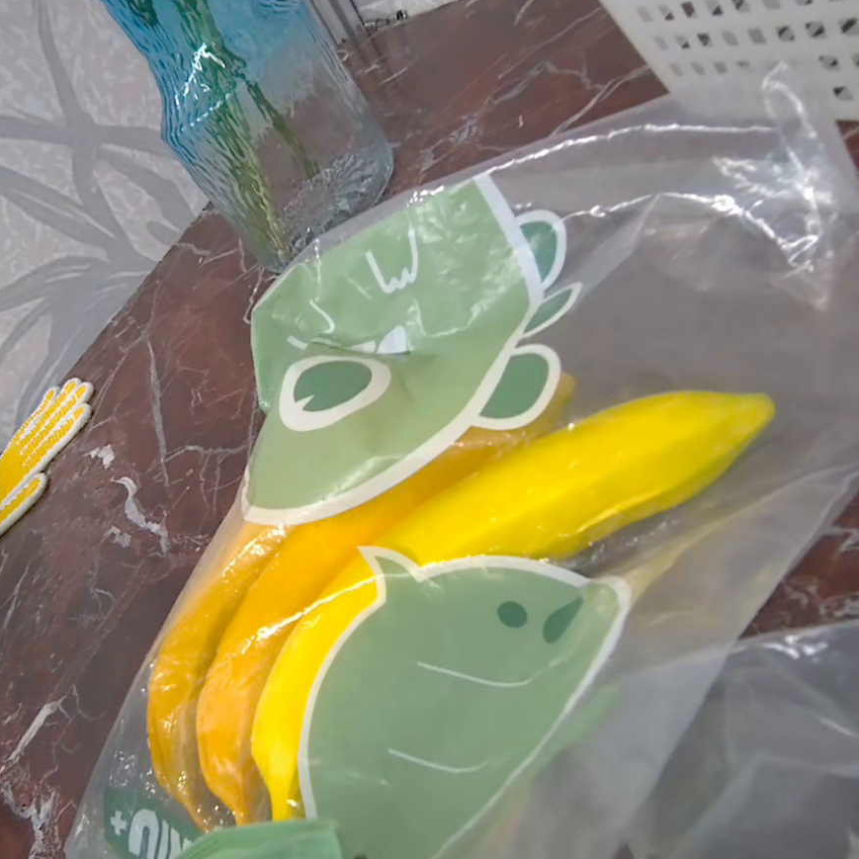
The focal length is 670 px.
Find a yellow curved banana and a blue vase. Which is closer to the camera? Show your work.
Yellow curved banana: pixel (601, 474), depth ≈ 19.1 cm
Blue vase: pixel (272, 128), depth ≈ 40.8 cm
Depths: 19.1 < 40.8
Answer: yellow curved banana
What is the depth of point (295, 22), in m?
0.407
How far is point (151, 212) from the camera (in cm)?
72.1
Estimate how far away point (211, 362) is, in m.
0.485
